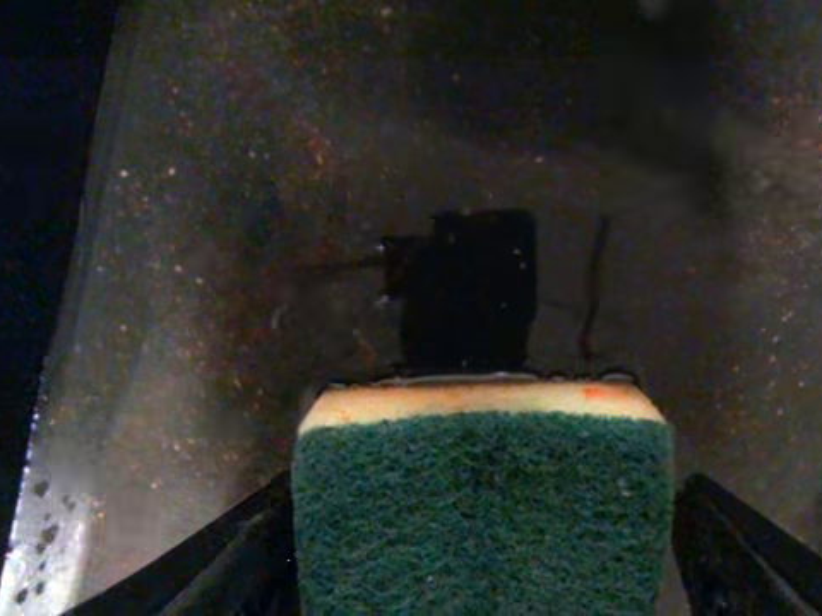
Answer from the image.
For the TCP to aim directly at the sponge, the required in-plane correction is 0.1 cm left and 1.6 cm up.
